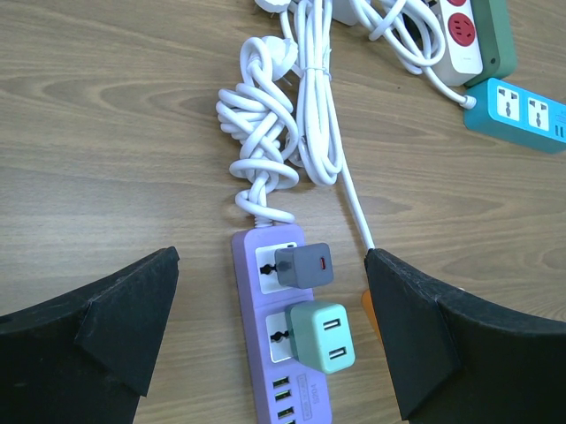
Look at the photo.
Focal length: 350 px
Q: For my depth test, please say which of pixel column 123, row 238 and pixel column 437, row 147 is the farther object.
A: pixel column 437, row 147
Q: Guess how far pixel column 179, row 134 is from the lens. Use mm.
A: approximately 273 mm
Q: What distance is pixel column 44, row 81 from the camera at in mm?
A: approximately 242 mm
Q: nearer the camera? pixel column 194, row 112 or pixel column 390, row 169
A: pixel column 194, row 112
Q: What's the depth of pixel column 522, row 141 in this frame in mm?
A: approximately 412 mm
